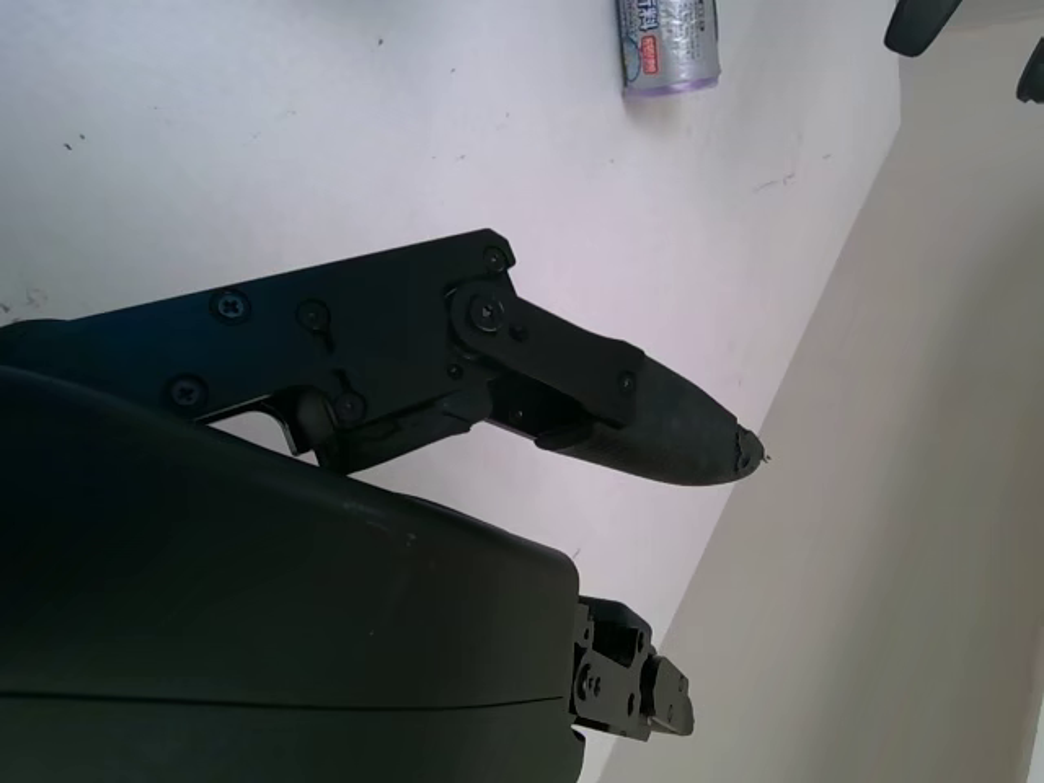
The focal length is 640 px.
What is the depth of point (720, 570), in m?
0.59
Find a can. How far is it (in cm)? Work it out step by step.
Pixel: (669, 36)
Endpoints: (621, 49), (717, 43)
Size in the image = √((717 − 621)² + (49 − 43)²) = 96 px
Actual size ≈ 4.9 cm
Depth = focal length × actual size ÷ size in the image = 640 × 4.9 ÷ 96 = 32.7 cm
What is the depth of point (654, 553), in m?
0.48
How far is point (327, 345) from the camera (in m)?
0.08
